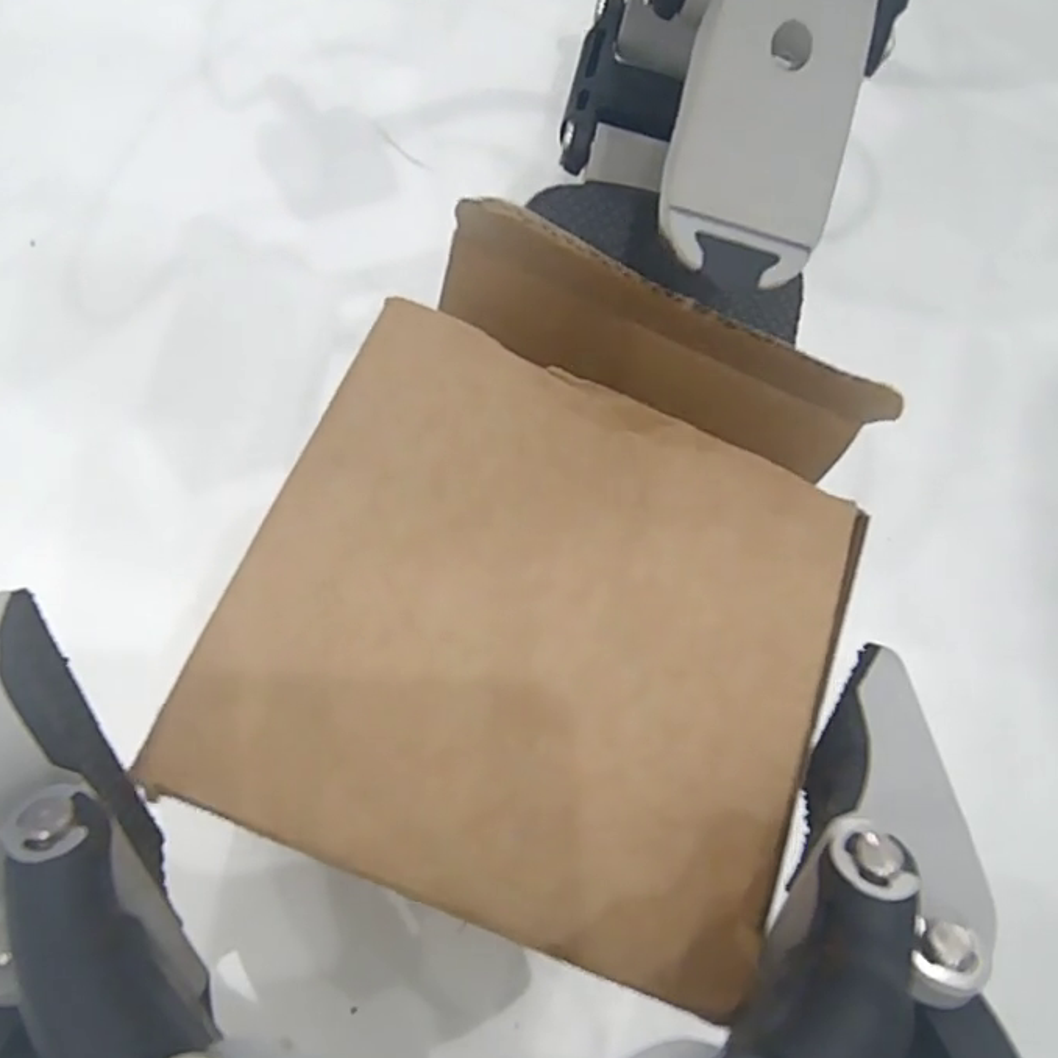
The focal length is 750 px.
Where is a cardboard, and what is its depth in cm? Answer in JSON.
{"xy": [511, 657], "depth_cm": 10.1}
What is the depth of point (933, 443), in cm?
23.2
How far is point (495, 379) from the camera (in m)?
0.116
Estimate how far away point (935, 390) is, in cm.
24.0
